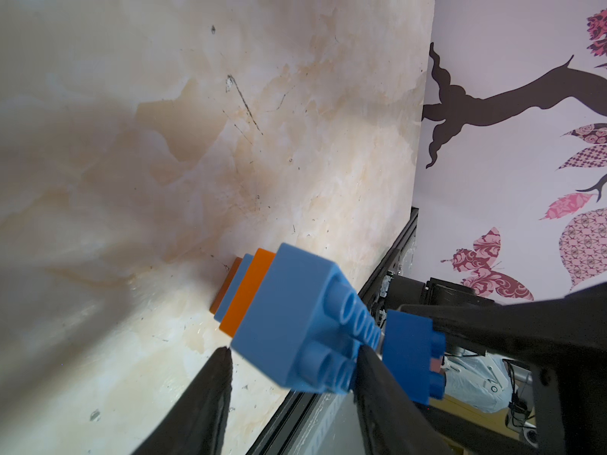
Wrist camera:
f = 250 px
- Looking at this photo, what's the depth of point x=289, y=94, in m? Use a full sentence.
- From the viewpoint of this photo, point x=289, y=94 is 0.157 meters away.
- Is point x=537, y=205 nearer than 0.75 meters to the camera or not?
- yes
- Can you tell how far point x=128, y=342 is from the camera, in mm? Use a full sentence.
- The camera sees point x=128, y=342 at a depth of 99 millimeters.
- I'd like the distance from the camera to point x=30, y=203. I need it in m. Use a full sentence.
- Point x=30, y=203 is at a depth of 0.067 meters.
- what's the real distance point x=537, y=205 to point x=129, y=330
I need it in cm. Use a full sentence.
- As the crow flies, point x=537, y=205 to point x=129, y=330 is 70.9 centimeters.
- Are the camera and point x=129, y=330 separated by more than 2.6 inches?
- yes
